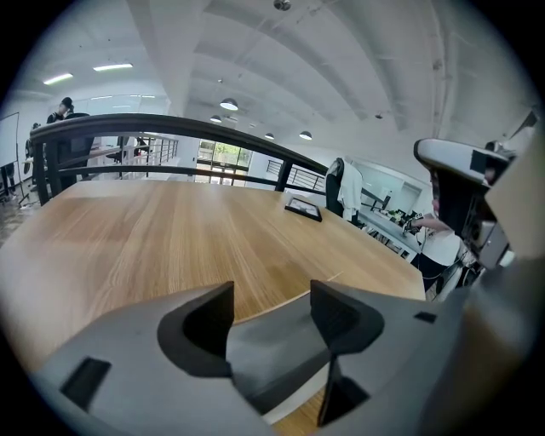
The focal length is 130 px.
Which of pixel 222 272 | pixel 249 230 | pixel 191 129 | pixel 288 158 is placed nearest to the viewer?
pixel 222 272

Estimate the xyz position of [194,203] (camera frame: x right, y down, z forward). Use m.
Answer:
(-0.223, -0.043, 0.329)

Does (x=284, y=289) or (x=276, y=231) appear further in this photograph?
(x=276, y=231)

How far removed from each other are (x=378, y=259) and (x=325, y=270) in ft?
0.80

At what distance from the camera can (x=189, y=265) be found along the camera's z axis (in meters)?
0.16

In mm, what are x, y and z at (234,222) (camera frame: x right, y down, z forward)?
(-94, 9, 305)

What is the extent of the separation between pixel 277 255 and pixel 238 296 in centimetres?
11.0

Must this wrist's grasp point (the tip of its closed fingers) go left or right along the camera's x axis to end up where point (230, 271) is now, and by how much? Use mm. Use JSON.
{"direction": "left", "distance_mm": 72}

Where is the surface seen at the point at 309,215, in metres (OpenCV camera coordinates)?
(0.139, -0.015, 0.480)

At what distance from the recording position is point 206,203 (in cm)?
35.5

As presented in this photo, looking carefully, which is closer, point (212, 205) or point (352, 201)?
point (212, 205)

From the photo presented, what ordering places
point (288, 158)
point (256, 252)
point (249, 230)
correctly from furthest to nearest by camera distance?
1. point (288, 158)
2. point (249, 230)
3. point (256, 252)

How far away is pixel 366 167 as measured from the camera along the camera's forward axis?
477.9 centimetres

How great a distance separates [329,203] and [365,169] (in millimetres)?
5884

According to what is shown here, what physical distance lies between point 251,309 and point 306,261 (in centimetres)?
14.8

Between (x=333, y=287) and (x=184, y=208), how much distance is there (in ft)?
1.16

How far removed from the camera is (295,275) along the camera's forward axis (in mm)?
204

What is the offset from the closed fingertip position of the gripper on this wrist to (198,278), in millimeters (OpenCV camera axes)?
(-108, 26, 39)

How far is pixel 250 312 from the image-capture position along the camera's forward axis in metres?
0.13

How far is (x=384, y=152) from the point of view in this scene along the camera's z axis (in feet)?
10.76

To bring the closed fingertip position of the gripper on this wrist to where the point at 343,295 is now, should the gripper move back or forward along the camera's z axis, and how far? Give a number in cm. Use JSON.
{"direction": "back", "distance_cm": 5.0}

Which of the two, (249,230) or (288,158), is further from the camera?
(288,158)

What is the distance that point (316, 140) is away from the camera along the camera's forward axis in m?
4.78

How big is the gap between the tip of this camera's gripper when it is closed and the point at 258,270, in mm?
94

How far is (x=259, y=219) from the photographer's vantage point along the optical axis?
357mm

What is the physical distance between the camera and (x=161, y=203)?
27.8cm

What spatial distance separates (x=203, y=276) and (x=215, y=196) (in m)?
0.33
